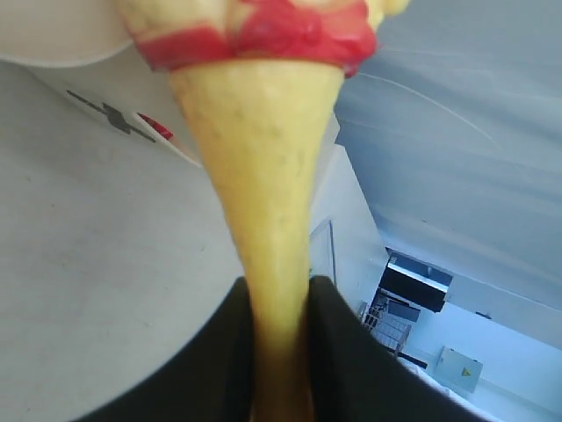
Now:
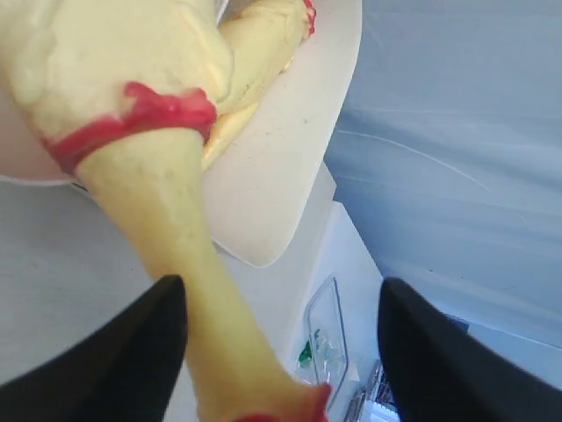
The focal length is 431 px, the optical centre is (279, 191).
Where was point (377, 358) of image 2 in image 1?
[364, 300]
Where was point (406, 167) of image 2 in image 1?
[413, 114]
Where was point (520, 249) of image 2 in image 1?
[516, 204]
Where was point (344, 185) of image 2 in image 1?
[348, 128]
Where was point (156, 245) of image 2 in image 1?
moved
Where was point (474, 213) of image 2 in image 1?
[476, 165]
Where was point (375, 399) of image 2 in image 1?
hidden
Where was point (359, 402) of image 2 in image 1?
hidden
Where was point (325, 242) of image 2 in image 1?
[324, 185]
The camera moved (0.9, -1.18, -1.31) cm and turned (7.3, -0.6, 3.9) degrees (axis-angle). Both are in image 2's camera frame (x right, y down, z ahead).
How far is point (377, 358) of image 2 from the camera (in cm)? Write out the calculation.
In image 1: (364, 300)
Lens distortion: small
Without the rotation = (364, 300) rotated by (-7.3, 0.6, -3.9) degrees = (382, 354)
Disparity in x = 382 - 377 = 5 px, too small to triangulate
Depth by eye ≈ 162.4 cm
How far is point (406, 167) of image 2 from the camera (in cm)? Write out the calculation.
In image 1: (413, 114)
Lens distortion: small
Without the rotation = (413, 114) rotated by (-7.3, 0.6, -3.9) degrees = (412, 161)
Disparity in x = 412 - 406 = 6 px, too small to triangulate
Depth by eye ≈ 91.0 cm
